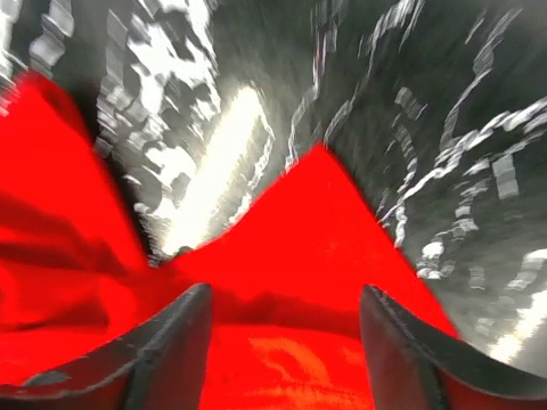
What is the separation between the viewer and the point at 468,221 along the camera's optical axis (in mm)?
195

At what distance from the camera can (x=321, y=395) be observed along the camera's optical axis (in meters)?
0.208

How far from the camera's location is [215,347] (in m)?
0.213

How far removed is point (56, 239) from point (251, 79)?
132 millimetres

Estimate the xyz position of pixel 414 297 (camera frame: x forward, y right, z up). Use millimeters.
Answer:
(209, 67, -44)

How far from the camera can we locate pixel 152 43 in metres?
0.223

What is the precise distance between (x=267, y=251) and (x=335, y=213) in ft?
0.133

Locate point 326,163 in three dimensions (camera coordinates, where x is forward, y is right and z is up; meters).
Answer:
(0.209, 0.025, 0.019)

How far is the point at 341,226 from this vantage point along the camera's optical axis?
0.213m

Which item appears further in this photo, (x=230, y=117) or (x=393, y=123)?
(x=230, y=117)

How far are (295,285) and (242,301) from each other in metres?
0.030

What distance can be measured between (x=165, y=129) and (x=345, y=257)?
11.1 centimetres

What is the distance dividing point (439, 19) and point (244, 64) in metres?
0.086

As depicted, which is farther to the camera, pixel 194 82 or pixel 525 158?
pixel 194 82

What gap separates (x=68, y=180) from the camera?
234 millimetres

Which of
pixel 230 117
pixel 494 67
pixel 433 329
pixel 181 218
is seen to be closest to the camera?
pixel 433 329

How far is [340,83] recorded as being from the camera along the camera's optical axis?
20.0 centimetres

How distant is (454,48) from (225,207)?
0.418ft

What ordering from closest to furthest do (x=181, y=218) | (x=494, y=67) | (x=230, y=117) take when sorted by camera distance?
1. (x=494, y=67)
2. (x=230, y=117)
3. (x=181, y=218)

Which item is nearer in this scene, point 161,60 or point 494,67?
point 494,67

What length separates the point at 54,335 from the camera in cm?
21.1

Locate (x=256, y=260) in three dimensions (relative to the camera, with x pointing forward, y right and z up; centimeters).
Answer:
(22.9, -0.8, -2.9)

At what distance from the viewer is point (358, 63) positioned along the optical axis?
7.72 inches
